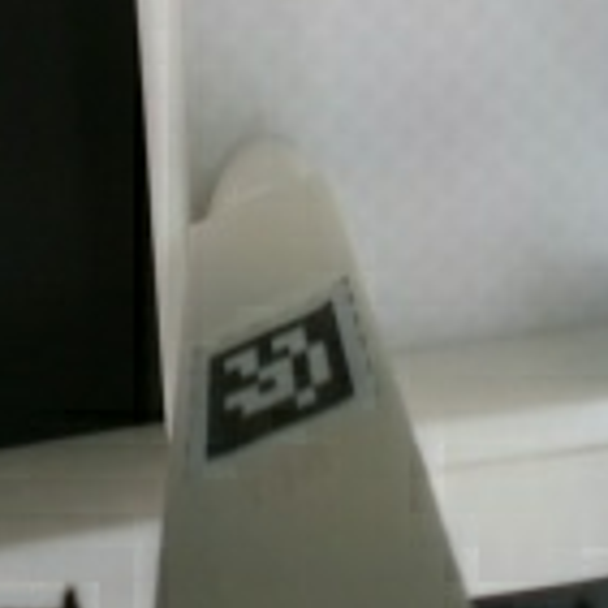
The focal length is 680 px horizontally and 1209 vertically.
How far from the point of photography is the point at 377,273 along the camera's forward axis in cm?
18.0

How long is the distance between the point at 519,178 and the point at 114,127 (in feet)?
0.342

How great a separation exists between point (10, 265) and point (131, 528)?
0.051 meters

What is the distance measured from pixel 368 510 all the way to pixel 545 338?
0.110 m

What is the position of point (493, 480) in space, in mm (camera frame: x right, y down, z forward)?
(46, 24, 166)

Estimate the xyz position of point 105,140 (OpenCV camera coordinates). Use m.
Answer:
(-0.049, -0.023, 0.168)

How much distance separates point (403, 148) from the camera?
0.574 feet

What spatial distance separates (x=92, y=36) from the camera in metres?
0.163

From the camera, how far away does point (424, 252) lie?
0.593 ft

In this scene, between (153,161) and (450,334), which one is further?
(450,334)

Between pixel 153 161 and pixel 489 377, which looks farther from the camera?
pixel 489 377

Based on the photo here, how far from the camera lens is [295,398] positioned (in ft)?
0.358

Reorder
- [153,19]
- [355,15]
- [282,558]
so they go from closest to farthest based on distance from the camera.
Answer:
[282,558]
[153,19]
[355,15]

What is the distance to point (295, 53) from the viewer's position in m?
0.168

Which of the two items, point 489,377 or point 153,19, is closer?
point 153,19

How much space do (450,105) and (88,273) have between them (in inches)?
3.78

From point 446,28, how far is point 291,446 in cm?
9.3

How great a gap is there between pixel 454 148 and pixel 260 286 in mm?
72

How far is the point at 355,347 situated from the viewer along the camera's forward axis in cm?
11.6

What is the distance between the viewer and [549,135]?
17.9 cm

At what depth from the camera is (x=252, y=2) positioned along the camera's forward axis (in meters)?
0.164

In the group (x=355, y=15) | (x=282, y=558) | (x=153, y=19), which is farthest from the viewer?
(x=355, y=15)

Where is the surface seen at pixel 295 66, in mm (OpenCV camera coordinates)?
(-2, -33, 168)
